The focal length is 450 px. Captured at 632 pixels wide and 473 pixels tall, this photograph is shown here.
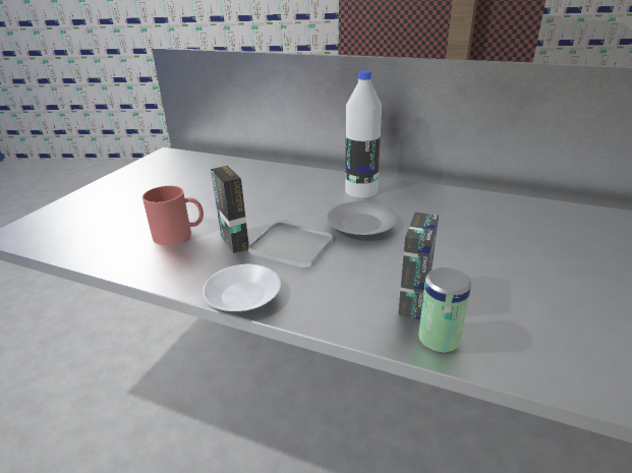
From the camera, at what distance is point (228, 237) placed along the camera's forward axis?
0.970 metres

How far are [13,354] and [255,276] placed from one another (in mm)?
1498

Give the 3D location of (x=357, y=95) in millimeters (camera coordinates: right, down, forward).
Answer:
(100, -339, 1074)

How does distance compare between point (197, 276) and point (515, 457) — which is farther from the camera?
point (515, 457)

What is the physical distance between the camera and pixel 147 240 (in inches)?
40.38

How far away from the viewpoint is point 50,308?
205.1 cm

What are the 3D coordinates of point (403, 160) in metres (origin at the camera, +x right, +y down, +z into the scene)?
(0.255, -0.223, 1.309)

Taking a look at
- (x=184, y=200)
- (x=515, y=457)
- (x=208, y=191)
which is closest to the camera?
(x=184, y=200)

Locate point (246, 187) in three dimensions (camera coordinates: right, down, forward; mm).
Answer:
(-195, -138, 1263)

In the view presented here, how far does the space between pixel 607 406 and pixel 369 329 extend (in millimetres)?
346

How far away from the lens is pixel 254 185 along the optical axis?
1.273m

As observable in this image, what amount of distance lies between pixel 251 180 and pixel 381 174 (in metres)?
0.388

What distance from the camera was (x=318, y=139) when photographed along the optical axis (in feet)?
4.541

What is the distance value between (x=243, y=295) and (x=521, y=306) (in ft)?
1.643

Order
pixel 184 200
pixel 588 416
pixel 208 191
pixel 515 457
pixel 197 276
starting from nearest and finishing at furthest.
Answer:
1. pixel 588 416
2. pixel 197 276
3. pixel 184 200
4. pixel 208 191
5. pixel 515 457

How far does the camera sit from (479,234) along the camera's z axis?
39.90 inches

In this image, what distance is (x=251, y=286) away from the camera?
861mm

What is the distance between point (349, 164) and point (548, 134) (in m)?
0.502

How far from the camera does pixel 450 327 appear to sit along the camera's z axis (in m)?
0.676

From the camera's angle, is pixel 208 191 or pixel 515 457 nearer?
pixel 208 191

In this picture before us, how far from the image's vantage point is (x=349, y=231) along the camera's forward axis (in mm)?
1020

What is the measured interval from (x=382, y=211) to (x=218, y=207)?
391 millimetres
